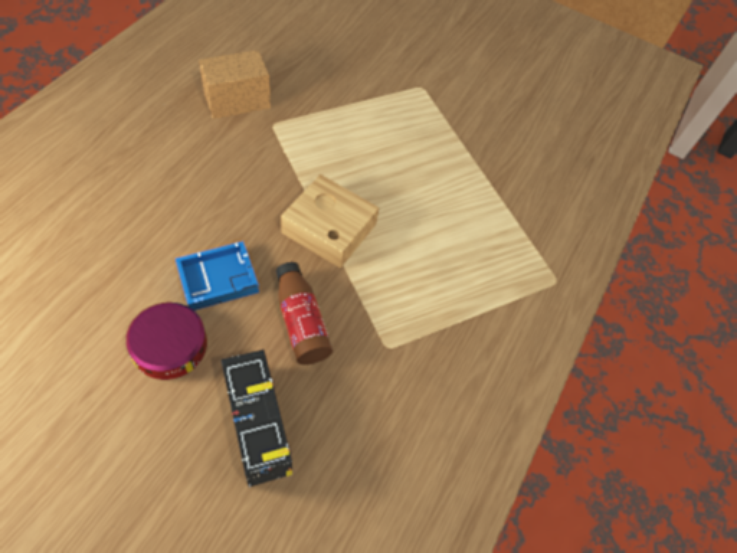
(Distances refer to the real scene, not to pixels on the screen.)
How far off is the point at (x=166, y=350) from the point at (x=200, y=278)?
11.7 centimeters

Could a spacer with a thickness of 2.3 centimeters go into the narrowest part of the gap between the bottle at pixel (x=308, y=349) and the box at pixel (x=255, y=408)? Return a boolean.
True

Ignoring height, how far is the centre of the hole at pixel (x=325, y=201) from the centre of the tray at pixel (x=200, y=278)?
16.5 centimeters

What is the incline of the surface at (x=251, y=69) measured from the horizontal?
1 deg

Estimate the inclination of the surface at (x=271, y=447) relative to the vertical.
90 deg

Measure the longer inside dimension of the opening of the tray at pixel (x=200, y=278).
7.5 centimeters

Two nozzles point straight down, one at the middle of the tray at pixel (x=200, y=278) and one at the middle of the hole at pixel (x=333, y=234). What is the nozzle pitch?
15.0 centimeters

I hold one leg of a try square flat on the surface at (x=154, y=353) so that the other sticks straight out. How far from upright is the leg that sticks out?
0 deg

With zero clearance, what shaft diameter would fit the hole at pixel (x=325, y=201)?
2.8 centimeters

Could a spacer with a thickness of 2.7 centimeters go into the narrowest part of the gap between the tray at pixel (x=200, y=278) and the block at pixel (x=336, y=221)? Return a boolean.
True

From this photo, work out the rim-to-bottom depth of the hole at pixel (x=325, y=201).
0.5 centimeters

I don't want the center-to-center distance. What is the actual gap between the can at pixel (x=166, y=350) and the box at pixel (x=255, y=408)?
3.4 centimeters

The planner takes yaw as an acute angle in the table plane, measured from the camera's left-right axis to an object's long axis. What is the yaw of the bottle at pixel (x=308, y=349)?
71 deg

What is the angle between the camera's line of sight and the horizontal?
58 deg

